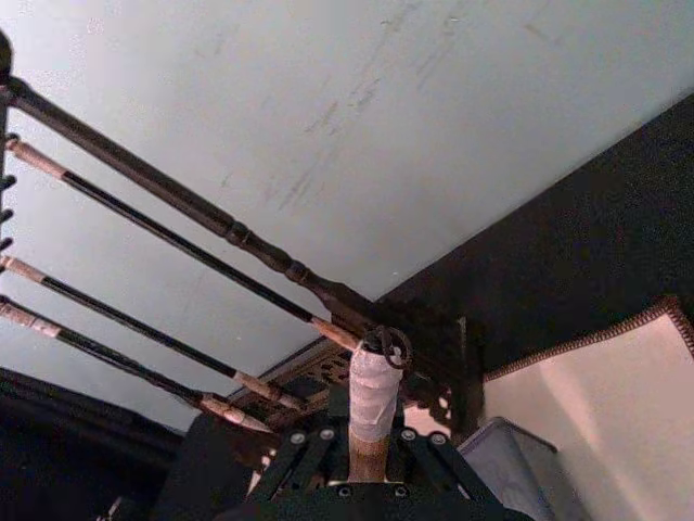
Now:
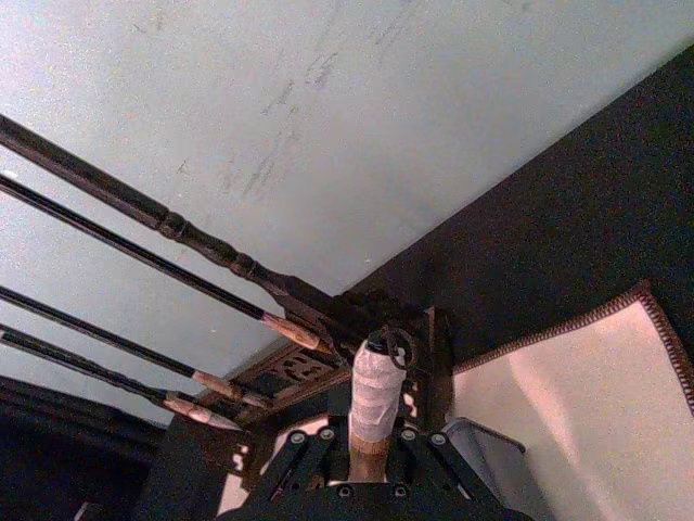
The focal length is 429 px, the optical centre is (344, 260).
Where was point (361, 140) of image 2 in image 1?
[397, 158]
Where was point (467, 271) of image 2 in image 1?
[497, 284]
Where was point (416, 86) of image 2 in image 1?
[453, 110]
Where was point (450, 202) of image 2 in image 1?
[479, 218]
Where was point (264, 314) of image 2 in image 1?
[312, 317]
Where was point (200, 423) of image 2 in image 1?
[232, 424]
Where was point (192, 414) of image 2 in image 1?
[227, 414]
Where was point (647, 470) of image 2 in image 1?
[677, 469]
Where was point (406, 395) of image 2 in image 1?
[441, 399]
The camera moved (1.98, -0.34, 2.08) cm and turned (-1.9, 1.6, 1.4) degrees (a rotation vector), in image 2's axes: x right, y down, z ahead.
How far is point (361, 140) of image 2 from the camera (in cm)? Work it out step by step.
In image 1: (397, 158)
Lens distortion: small
With the camera's turn undone = (397, 158) rotated by (1.9, -1.6, -1.4) degrees = (383, 142)
Disparity in x = 383 - 361 = 22 px
Pixels from centre = 383 - 344 = 39 px
Depth = (focal length * move right - pixels from centre * move ahead) / disparity = (429 * 1.98 - 39 * 2.08) / 22 = (849.42 - 81.12) / 22 = 768.3 / 22 = 34.9 cm
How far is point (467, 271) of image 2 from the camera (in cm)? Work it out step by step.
In image 1: (497, 284)
Lens distortion: small
With the camera's turn undone = (497, 284) rotated by (1.9, -1.6, -1.4) degrees = (484, 266)
Disparity in x = 484 - 467 = 17 px
Pixels from centre = 484 - 344 = 140 px
Depth = (focal length * move right - pixels from centre * move ahead) / disparity = (429 * 1.98 - 140 * 2.08) / 17 = (849.42 - 291.2) / 17 = 558.22 / 17 = 32.8 cm
